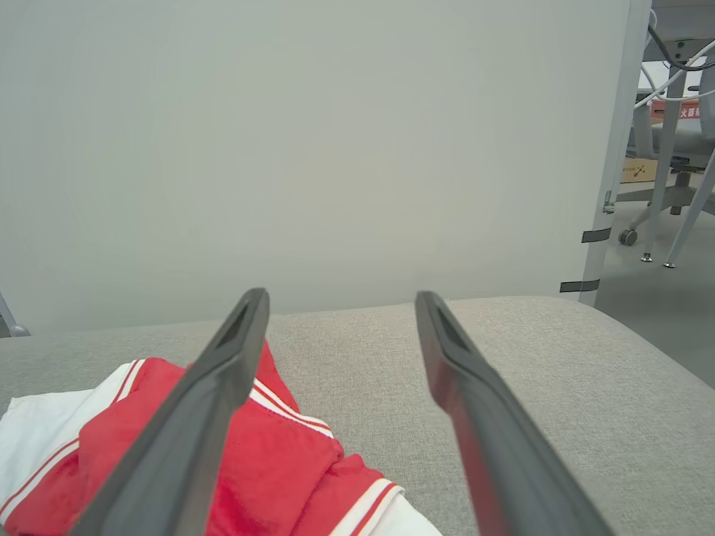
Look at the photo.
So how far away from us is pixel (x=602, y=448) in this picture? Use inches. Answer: Approx. 10.8 inches
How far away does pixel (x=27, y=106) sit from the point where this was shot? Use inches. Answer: Approx. 21.8 inches
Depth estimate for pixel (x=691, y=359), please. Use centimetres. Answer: Approx. 96.9 centimetres
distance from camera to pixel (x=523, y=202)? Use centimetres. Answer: Approx. 61.1 centimetres
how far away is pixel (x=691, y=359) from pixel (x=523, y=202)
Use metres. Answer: Approx. 0.768 metres
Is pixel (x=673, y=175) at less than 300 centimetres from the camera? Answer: Yep
